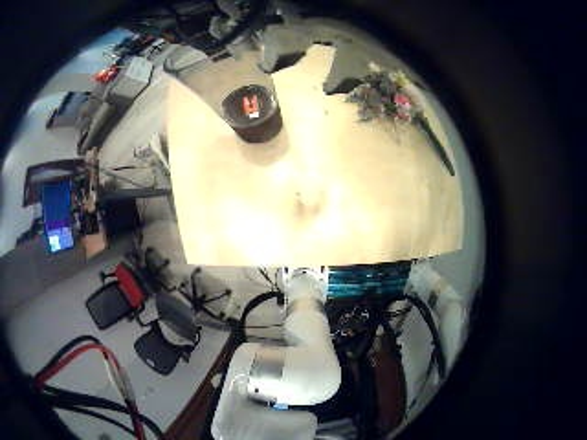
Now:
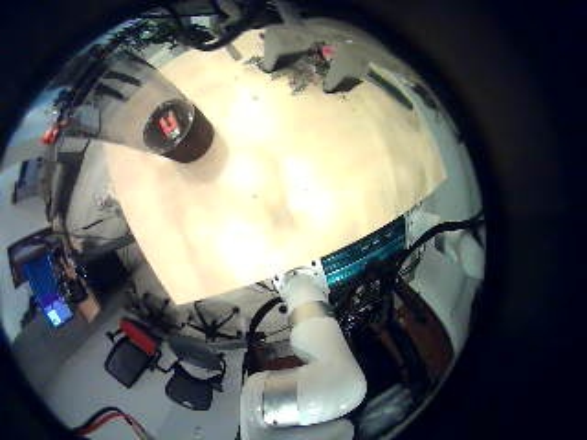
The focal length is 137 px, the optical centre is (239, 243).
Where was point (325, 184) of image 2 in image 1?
[356, 206]
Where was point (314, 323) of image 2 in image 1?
[311, 315]
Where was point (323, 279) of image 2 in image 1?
[325, 287]
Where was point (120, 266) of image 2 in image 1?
[135, 214]
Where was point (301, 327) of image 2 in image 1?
[298, 315]
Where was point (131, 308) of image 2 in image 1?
[130, 257]
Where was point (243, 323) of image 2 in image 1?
[229, 307]
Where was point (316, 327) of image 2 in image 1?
[311, 319]
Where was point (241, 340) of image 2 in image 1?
[221, 321]
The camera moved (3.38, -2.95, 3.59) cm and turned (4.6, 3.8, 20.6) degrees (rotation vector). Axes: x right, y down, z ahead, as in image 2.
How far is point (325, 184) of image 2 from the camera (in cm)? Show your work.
Same point in image 1: (356, 206)
Lens distortion: too large to triangulate
Depth by eye: about 24.1 cm
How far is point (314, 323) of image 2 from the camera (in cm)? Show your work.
Same point in image 1: (311, 315)
Lens distortion: too large to triangulate
Depth by eye: about 19.3 cm
